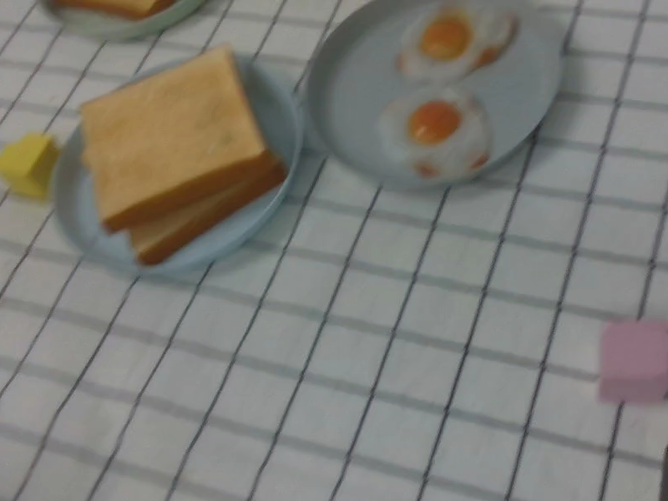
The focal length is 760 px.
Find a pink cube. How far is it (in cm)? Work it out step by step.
Pixel: (635, 341)
Endpoints: (633, 401), (637, 321)
Span in the image = √((637 - 633)² + (401 - 321)²) = 80 px
True span ≈ 4.6 cm
Depth = focal length × true span / span in the image = 760 × 4.6 / 80 = 43.7 cm
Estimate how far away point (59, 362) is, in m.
0.507
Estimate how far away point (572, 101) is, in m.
0.541
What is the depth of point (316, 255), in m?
0.514
